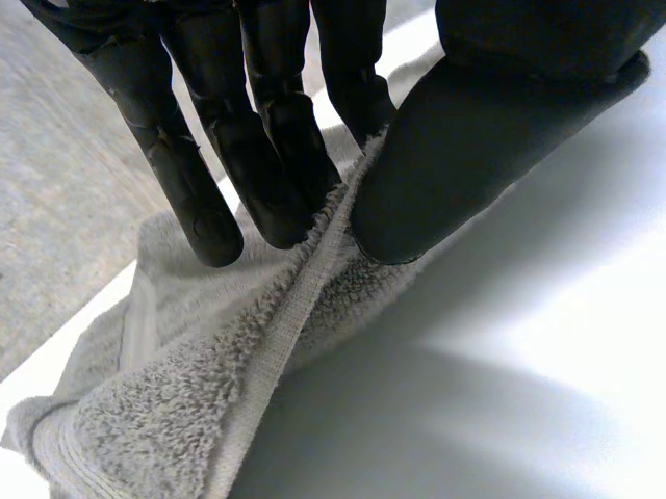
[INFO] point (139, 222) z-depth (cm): 63
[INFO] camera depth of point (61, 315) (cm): 57
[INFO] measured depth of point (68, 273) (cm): 58
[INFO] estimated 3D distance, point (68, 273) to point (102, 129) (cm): 22
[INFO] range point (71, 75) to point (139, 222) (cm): 22
